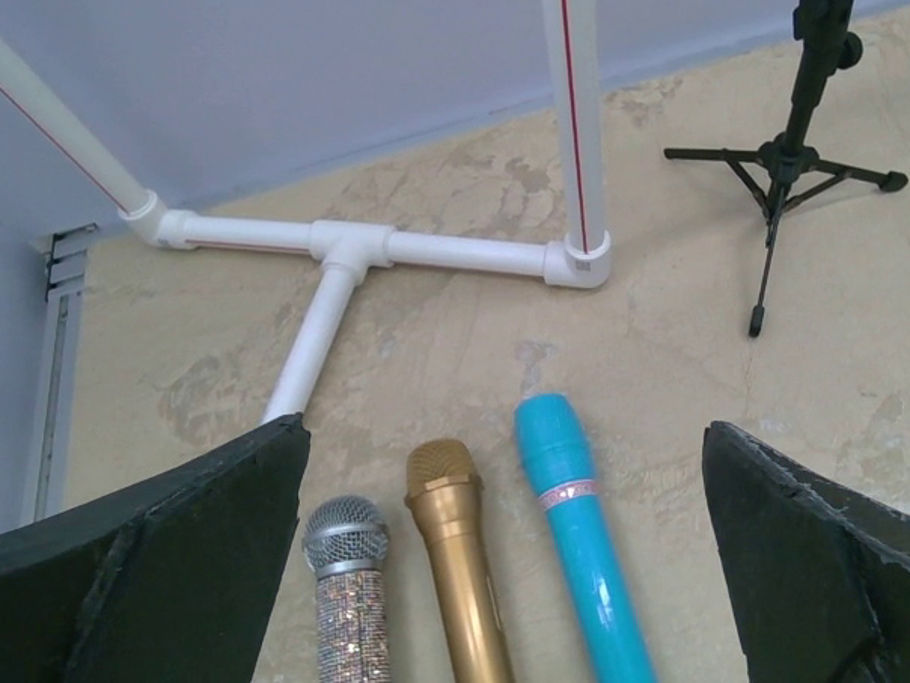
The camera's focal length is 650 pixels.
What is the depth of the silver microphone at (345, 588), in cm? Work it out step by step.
Real size ≈ 3.7 cm
Endpoints: (317, 589), (383, 588)
Apparent size = sqrt((383 - 317)^2 + (589 - 588)^2) = 66 px
Distance from the camera = focal length * real size / apparent size = 650 * 3.7 / 66 = 36.4 cm
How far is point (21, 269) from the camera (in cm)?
57.4
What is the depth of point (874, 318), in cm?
46.4
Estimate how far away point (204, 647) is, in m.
0.101
